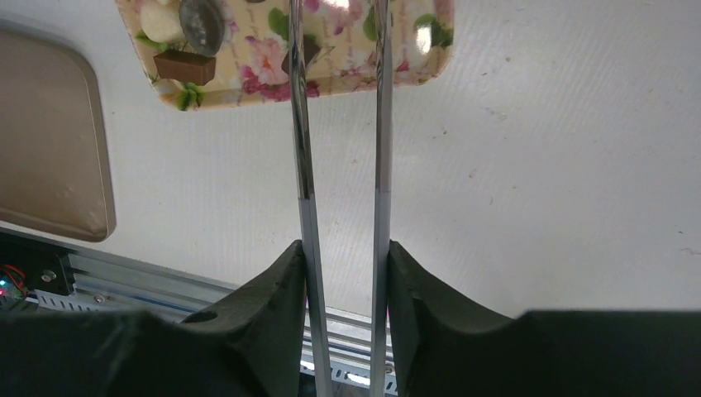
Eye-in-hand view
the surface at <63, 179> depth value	32 centimetres
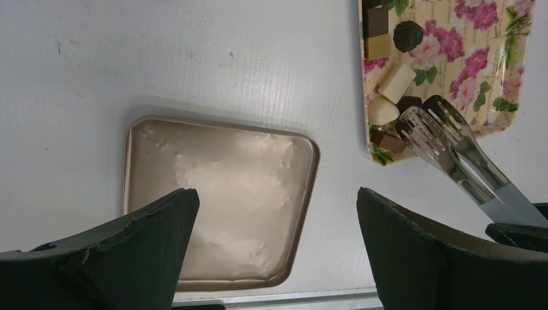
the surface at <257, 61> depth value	26 centimetres
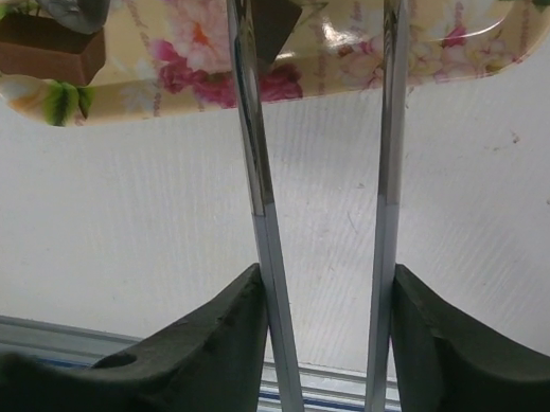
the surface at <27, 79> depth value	20 centimetres
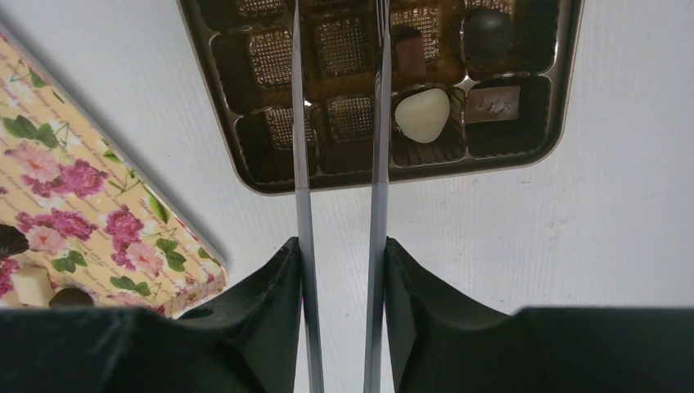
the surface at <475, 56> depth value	19 centimetres
